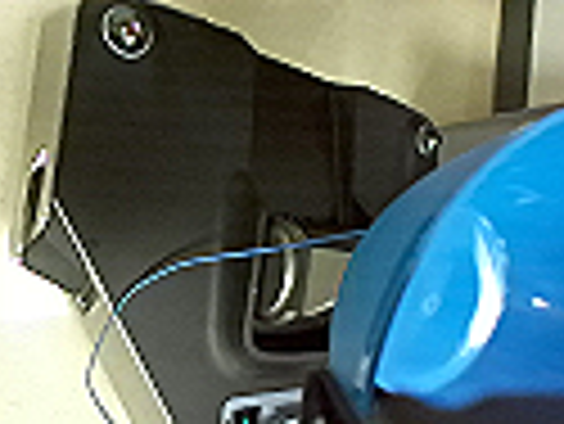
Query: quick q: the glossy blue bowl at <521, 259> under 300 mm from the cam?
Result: yes
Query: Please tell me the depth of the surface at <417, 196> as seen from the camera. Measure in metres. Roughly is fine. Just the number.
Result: 0.14
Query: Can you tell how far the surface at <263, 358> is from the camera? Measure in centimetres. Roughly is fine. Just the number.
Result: 48
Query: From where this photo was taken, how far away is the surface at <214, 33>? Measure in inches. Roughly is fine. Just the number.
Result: 20
